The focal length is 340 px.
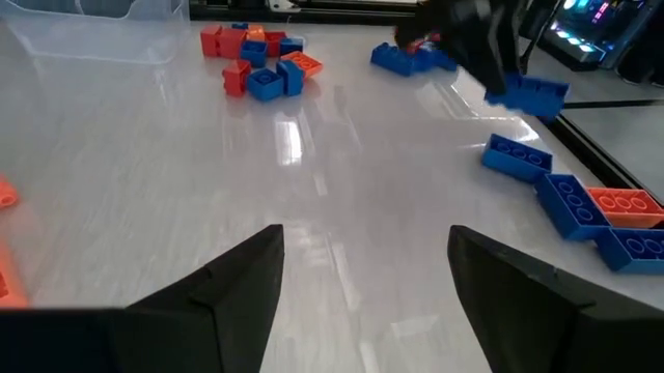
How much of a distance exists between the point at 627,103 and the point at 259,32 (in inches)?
117.74

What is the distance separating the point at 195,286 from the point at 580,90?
312.5cm

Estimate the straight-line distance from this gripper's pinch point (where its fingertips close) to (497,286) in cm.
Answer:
4.2

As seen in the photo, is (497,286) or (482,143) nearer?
(497,286)

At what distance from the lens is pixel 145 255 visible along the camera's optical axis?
250 millimetres

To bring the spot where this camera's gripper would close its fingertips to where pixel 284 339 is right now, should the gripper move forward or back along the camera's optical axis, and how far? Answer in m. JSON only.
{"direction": "forward", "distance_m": 0.111}

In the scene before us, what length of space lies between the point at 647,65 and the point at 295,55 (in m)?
3.25

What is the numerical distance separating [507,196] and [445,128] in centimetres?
11.1

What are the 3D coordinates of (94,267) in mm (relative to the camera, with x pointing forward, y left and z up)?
(239, 168, -59)

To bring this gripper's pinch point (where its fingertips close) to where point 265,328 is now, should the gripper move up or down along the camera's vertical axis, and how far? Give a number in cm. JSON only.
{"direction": "down", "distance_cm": 1.9}

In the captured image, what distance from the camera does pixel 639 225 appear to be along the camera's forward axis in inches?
12.23

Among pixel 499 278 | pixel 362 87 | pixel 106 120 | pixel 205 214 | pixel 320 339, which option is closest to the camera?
pixel 499 278

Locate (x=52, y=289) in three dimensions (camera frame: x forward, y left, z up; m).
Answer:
(0.226, 0.188, -0.071)

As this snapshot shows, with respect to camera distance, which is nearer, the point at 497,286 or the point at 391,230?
the point at 497,286

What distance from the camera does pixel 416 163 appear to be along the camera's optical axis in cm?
35.5

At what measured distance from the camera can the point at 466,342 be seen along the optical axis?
0.757 feet

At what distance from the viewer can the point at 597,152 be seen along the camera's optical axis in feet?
1.23

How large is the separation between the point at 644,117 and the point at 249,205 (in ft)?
9.85

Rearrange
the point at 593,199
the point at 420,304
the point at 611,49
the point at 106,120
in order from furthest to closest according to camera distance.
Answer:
the point at 611,49 > the point at 106,120 > the point at 593,199 > the point at 420,304

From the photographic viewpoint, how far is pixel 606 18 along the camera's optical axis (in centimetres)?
253.4

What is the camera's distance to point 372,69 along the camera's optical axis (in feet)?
1.61

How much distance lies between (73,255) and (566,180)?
434mm

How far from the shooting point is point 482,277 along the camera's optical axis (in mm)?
85

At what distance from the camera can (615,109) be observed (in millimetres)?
2316

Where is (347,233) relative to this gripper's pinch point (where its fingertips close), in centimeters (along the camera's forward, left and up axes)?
(17.4, -0.3, -2.2)

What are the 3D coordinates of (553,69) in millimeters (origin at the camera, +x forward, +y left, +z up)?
(2655, -1770, 916)

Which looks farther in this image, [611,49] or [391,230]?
[611,49]
